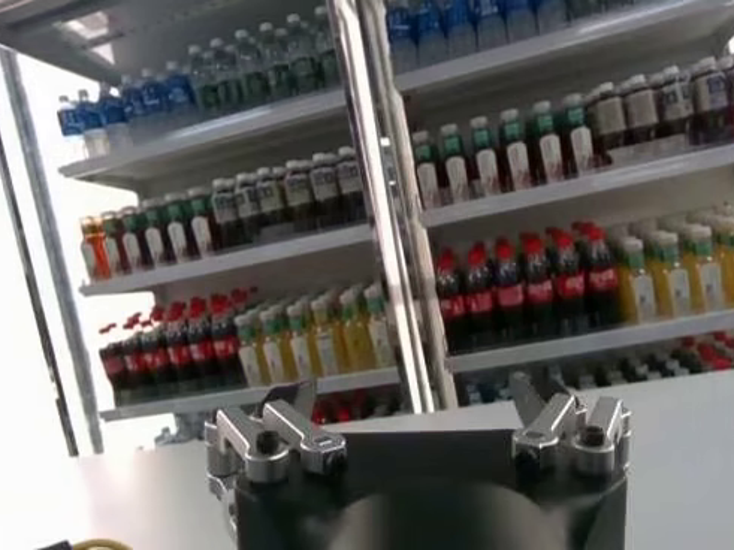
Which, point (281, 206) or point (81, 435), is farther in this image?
point (81, 435)

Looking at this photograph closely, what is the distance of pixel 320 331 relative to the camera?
4.171 ft

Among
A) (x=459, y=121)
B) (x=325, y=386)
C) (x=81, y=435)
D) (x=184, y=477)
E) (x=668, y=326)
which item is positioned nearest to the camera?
(x=184, y=477)

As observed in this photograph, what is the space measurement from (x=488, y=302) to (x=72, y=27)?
1382 millimetres

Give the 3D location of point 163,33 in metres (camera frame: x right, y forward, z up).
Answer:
(-0.623, 1.571, 0.742)

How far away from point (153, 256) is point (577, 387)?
1.184 meters

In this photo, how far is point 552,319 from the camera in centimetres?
113.1

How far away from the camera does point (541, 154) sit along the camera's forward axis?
1140 mm

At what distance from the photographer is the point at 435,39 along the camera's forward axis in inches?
48.16

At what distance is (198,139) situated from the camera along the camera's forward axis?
133.9 cm

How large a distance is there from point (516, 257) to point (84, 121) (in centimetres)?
125.8

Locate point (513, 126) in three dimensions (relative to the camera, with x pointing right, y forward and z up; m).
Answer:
(0.348, 1.155, 0.352)

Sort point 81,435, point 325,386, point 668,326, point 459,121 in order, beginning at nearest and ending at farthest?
point 668,326 < point 325,386 < point 459,121 < point 81,435

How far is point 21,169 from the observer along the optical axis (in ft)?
6.549

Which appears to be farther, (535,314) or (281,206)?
(281,206)

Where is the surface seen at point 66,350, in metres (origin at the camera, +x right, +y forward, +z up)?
(-1.283, 2.199, -0.324)

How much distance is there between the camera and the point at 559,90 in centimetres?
135.8

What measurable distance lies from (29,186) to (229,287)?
3.360 ft

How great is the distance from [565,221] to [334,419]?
850mm

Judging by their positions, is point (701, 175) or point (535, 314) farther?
point (701, 175)

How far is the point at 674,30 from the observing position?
3.730 ft

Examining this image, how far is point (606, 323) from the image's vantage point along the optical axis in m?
1.110

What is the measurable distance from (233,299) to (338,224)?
0.405m
